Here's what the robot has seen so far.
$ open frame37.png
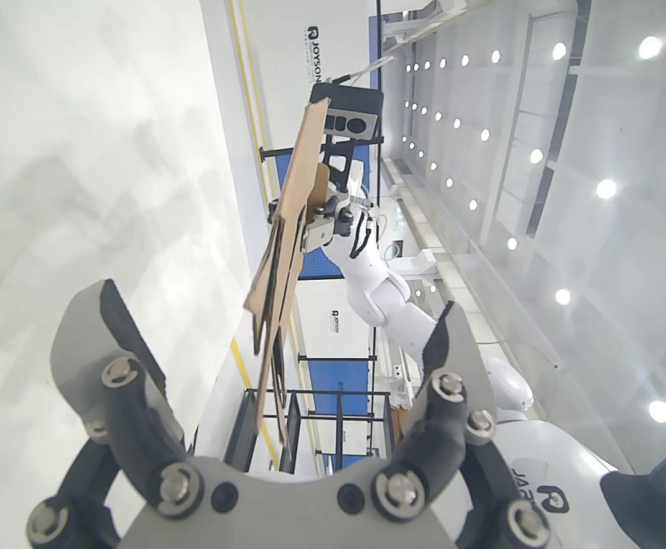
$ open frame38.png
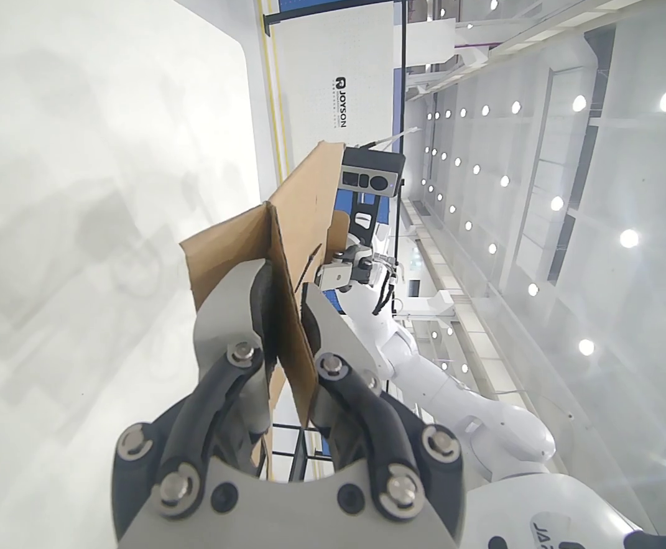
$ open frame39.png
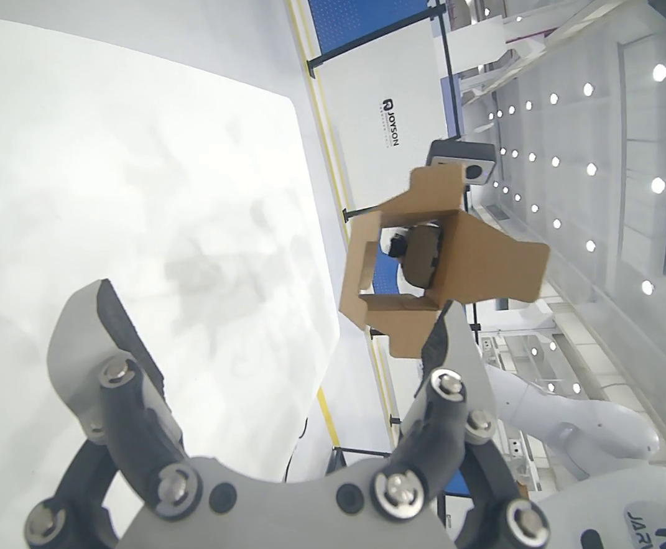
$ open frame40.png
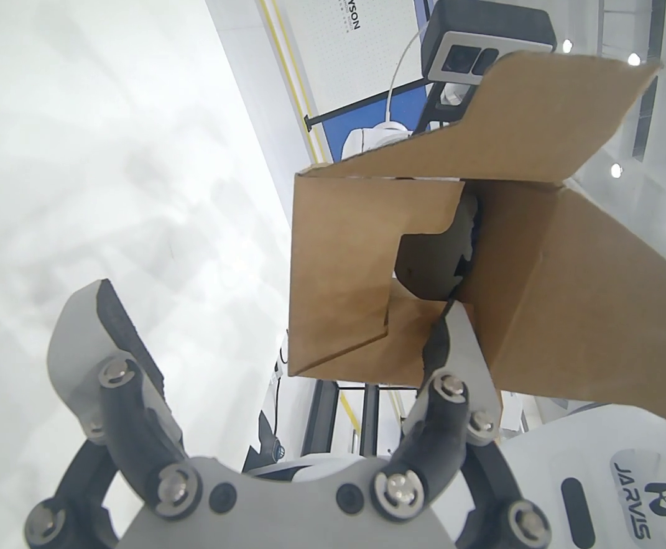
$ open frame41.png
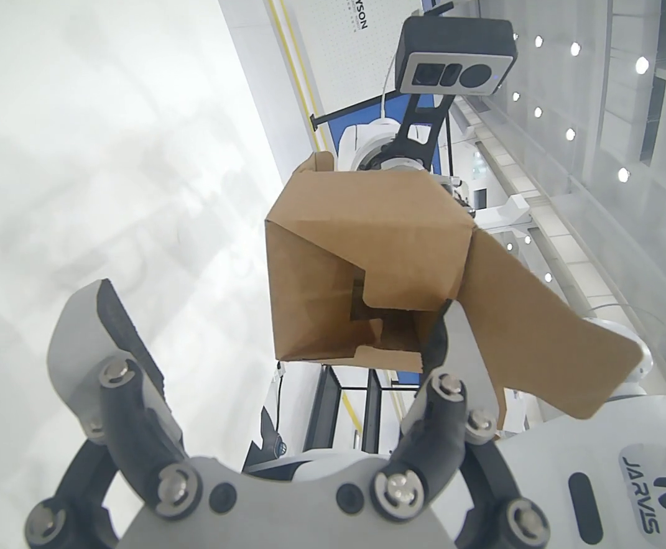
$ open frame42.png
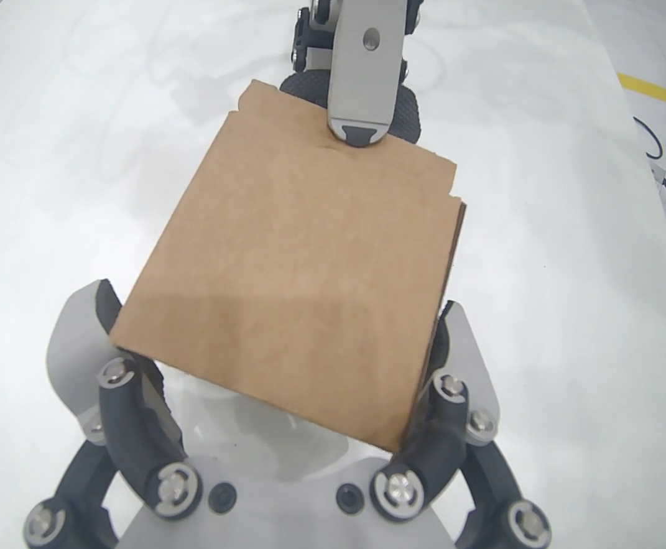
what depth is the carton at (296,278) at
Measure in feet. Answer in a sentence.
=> The camera sees the carton at (296,278) at a depth of 0.3 feet.
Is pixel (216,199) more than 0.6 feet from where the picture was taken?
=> no
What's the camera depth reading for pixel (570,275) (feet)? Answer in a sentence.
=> From the lens, pixel (570,275) is about 0.7 feet away.
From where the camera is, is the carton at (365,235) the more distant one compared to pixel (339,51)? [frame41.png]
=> no
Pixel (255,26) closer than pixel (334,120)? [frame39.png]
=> yes
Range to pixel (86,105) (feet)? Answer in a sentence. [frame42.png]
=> The range from the camera to pixel (86,105) is 0.6 feet.
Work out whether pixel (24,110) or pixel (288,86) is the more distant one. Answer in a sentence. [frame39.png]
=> Given pixel (24,110) and pixel (288,86), the farther one from the lens is pixel (288,86).
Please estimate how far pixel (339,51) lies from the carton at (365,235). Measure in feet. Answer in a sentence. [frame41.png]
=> The distance from pixel (339,51) to the carton at (365,235) is 9.8 feet.
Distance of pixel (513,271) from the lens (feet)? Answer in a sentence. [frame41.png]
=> In camera coordinates, pixel (513,271) has a depth of 0.4 feet.
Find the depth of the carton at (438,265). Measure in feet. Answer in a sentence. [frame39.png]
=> Looking through the camera, the carton at (438,265) is about 0.9 feet away.
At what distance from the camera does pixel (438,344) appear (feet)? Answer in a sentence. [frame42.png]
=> Along the camera's viewing axis, pixel (438,344) is 0.3 feet out.
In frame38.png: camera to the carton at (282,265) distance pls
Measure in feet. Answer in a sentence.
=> From where the picture was taken, the carton at (282,265) is about 0.4 feet away.
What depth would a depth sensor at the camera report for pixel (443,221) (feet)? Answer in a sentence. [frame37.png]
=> The depth at pixel (443,221) is 21.4 feet.
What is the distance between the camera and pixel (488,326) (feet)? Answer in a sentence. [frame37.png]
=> Seen from the camera, pixel (488,326) lies at a depth of 17.9 feet.
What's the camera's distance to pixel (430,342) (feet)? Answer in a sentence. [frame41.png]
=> Along the camera's viewing axis, pixel (430,342) is 0.4 feet out.
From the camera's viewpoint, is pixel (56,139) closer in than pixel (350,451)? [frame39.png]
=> yes
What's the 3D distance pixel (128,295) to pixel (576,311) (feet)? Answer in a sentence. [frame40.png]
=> Between pixel (128,295) and pixel (576,311), the distance is 1.0 feet.
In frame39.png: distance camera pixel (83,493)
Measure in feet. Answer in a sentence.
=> Pixel (83,493) is at a depth of 0.2 feet.
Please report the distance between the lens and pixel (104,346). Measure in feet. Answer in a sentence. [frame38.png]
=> From the lens, pixel (104,346) is about 0.8 feet away.
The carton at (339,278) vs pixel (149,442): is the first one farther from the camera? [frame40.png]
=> yes
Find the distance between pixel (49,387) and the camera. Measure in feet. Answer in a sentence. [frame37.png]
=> Measured from the camera, pixel (49,387) is 0.6 feet away.
